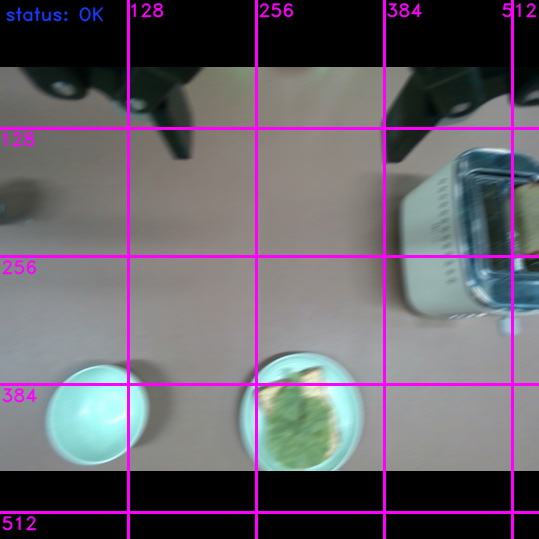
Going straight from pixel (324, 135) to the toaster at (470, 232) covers 34.6 centimetres.
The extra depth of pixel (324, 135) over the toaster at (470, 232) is 20.3 centimetres.
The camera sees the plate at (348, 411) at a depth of 55.3 centimetres.
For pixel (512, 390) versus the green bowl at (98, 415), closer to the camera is the green bowl at (98, 415).
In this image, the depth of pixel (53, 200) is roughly 57.6 centimetres.
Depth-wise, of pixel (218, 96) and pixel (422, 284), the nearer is pixel (422, 284).
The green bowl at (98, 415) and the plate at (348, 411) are 40.8 centimetres apart.
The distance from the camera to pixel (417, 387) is 58.8 centimetres.
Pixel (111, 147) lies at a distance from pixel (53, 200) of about 14.3 centimetres.
